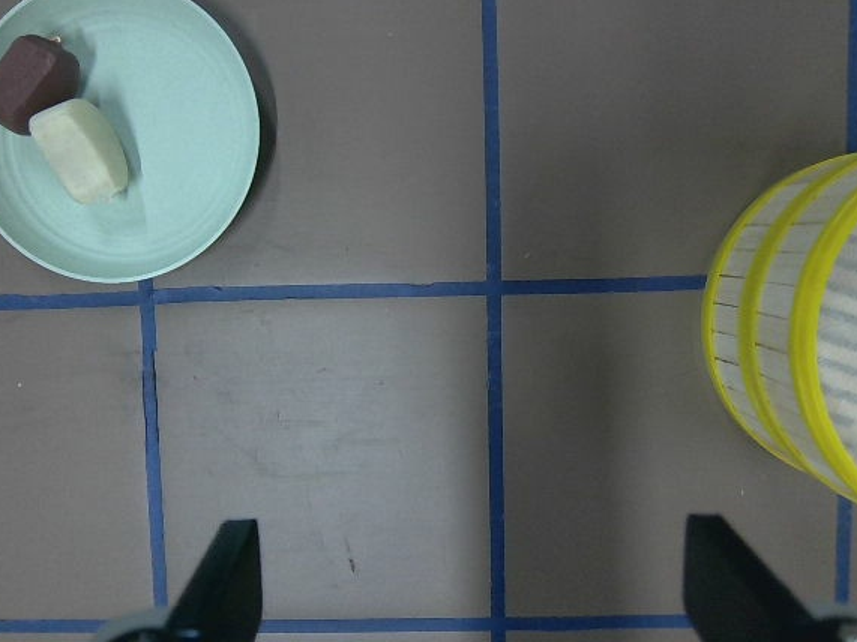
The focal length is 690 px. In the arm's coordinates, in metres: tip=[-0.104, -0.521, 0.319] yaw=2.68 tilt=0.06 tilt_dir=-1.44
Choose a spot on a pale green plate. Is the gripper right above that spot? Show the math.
Pale green plate: at (164, 72)
Where the gripper would land: (448, 341)
Offset right in the image ≈ -0.192 m
Offset up in the image ≈ 0.186 m
Image right, in the arm's axes = (cos(yaw), sin(yaw)) = (cos(2.68), sin(2.68)) = (-0.895, 0.445)
Image up, in the arm's axes = (-sin(yaw), cos(yaw)) = (-0.445, -0.895)
Move = offset right × image right + offset up × image up = -0.192 × (-0.895, 0.445) + 0.186 × (-0.445, -0.895) = (0.089, -0.252) m
Goal = tip + move = (-0.104, -0.521) + (0.089, -0.252) = (-0.015, -0.773) m
Length of the move = √(0.089² + (-0.252)²) = 0.267 m
Lined up (within 0.02 m)? 0.267 ≥ 0.02, so no
